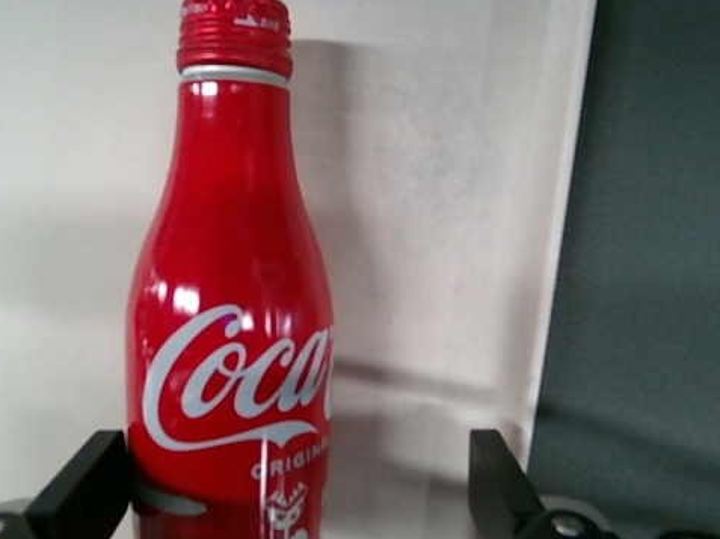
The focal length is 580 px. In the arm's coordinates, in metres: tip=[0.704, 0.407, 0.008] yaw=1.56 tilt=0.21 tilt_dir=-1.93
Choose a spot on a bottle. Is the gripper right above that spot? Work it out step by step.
Bottle: at (234, 376)
Where the gripper would land: (291, 440)
Gap right in the image ≈ -0.004 m
Gap up in the image ≈ 0.026 m
Image right, in the arm's axes = (cos(yaw), sin(yaw)) = (cos(1.56), sin(1.56)) = (0.011, 1.000)
Image up, in the arm's axes = (-sin(yaw), cos(yaw)) = (-1.000, 0.011)
Move = gap right × image right + gap up × image up = -0.004 × (0.011, 1.000) + 0.026 × (-1.000, 0.011) = (-0.026, -0.004) m
New position = tip + move = (0.704, 0.407) + (-0.026, -0.004) = (0.678, 0.403) m
Distance to move = √((-0.026)² + (-0.004)²) = 0.026 m
Lined up (within 0.02 m)? 0.026 ≥ 0.02, so no
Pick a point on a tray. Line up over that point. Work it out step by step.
Tray: at (473, 150)
Where the gripper would land: (291, 440)
Gap right in the image ≈ 0.048 m
Gap up in the image ≈ 0.079 m
Image right, in the arm's axes = (cos(yaw), sin(yaw)) = (cos(1.56), sin(1.56)) = (0.011, 1.000)
Image up, in the arm's axes = (-sin(yaw), cos(yaw)) = (-1.000, 0.011)
Move = gap right × image right + gap up × image up = 0.048 × (0.011, 1.000) + 0.079 × (-1.000, 0.011) = (-0.078, 0.049) m
New position = tip + move = (0.704, 0.407) + (-0.078, 0.049) = (0.626, 0.456) m
Distance to move = √((-0.078)² + 0.049²) = 0.092 m
Lined up to begin with (within 0.02 m)? 0.092 ≥ 0.02, so no
